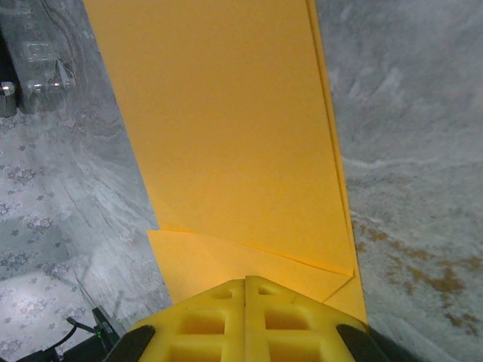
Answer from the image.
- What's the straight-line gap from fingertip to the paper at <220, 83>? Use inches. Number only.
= 2.5
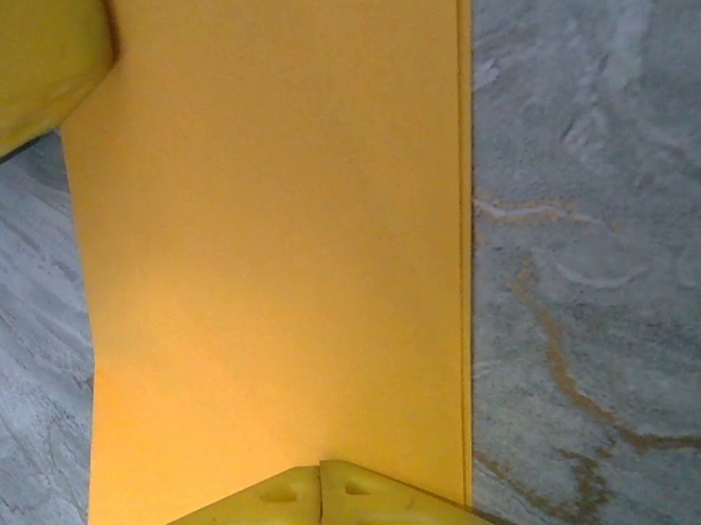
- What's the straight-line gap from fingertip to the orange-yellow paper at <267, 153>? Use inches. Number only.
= 2.3
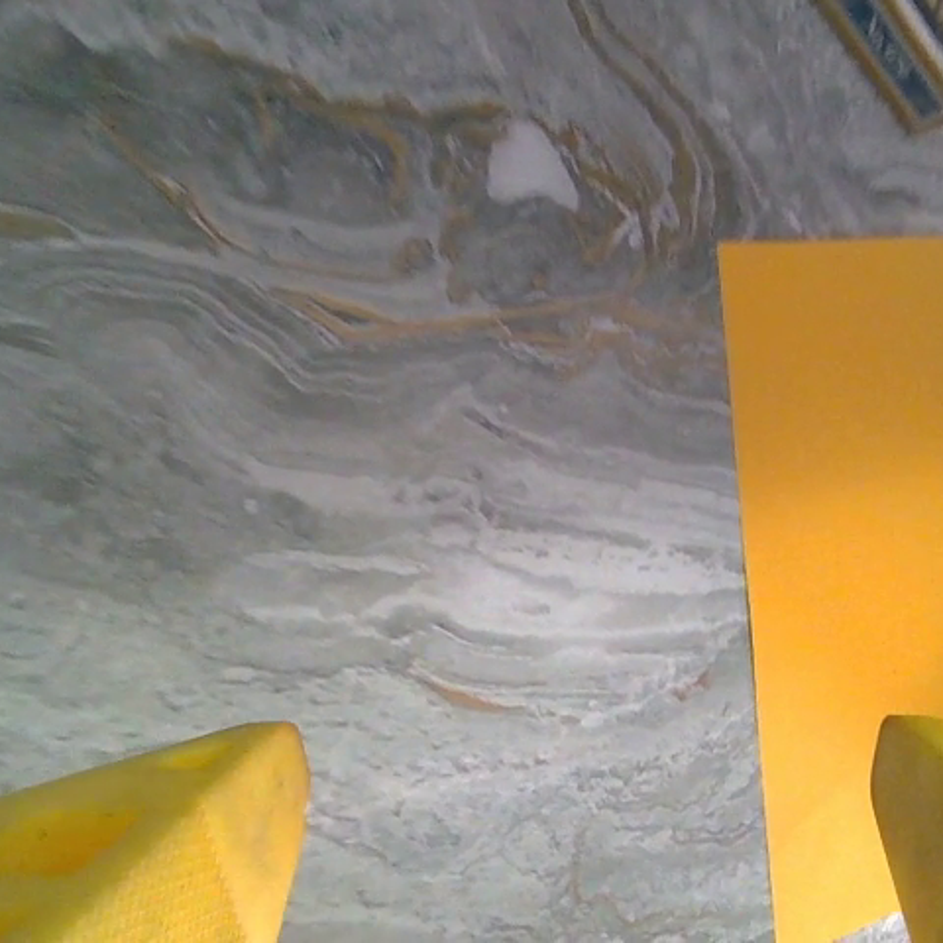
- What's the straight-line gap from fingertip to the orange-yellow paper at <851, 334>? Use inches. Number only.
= 6.4
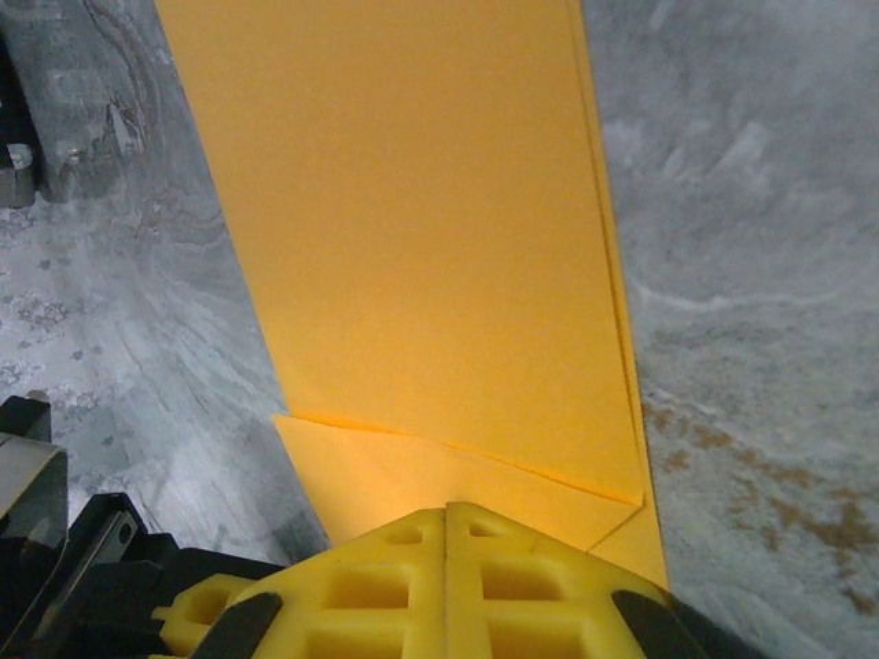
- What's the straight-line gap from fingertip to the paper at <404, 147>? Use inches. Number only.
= 2.5
